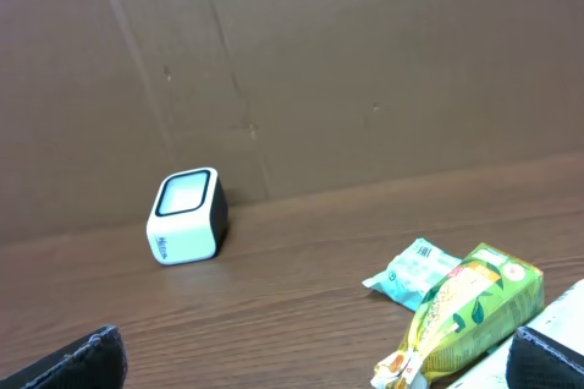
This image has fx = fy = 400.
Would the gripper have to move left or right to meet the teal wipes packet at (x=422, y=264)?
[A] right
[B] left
[A]
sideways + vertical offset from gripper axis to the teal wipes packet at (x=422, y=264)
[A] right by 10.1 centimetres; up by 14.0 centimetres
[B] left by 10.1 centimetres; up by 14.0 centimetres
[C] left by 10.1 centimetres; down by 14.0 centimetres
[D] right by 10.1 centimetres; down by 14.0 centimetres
[D]
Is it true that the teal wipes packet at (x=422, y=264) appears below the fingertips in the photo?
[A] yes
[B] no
[B]
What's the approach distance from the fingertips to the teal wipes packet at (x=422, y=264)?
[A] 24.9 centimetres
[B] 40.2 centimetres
[A]
